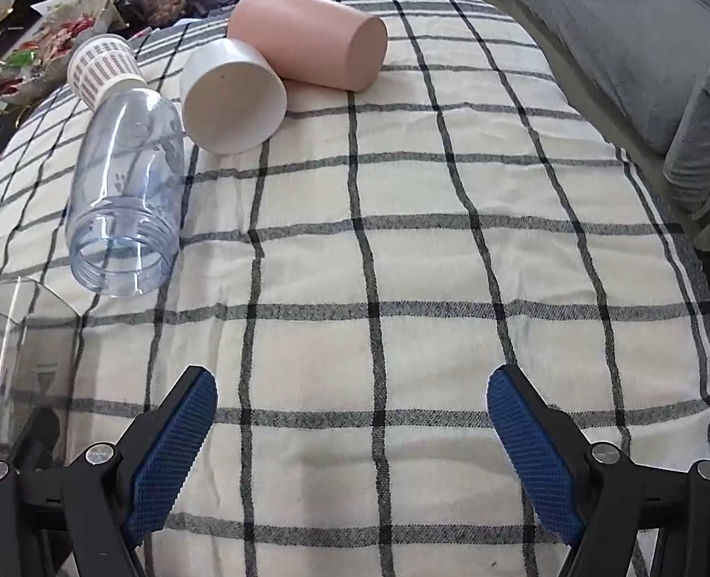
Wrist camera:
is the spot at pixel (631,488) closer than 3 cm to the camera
no

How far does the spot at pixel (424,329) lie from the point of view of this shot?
Somewhere near 18.3 cm.

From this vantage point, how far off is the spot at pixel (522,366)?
I'd say 16.8 cm.

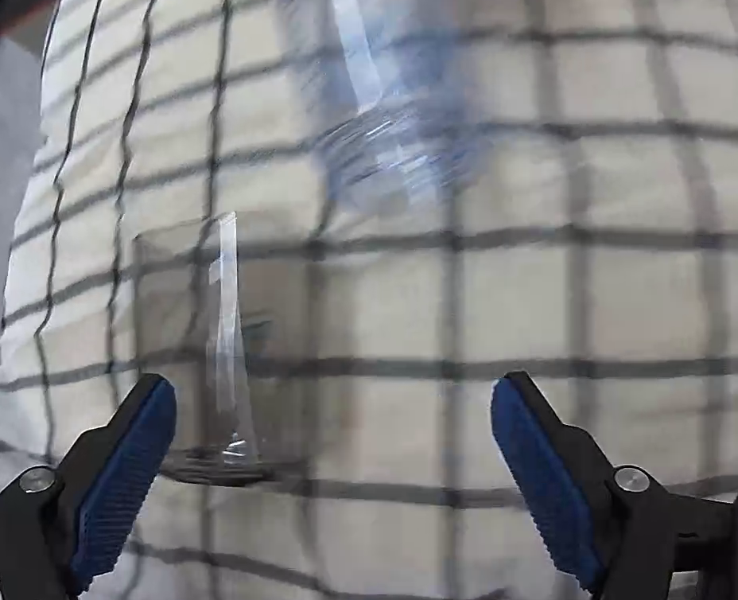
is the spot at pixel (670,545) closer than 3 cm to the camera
no

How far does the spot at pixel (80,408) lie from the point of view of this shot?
Somewhere near 23.6 cm.

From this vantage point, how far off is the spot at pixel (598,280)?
I'd say 17.9 cm.

